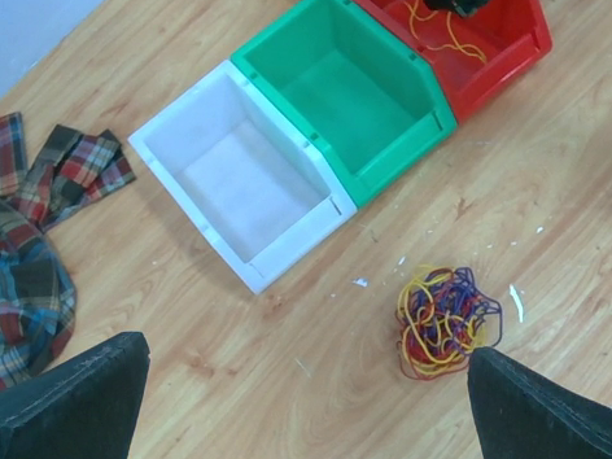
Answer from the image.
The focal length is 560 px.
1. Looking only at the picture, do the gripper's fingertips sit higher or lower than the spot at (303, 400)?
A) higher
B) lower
A) higher
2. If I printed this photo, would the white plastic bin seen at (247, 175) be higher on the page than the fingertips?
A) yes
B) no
A) yes
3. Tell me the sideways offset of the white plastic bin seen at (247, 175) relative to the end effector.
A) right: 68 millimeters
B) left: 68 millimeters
B) left: 68 millimeters
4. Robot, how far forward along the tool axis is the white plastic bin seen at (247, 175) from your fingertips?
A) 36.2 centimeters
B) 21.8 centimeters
A) 36.2 centimeters
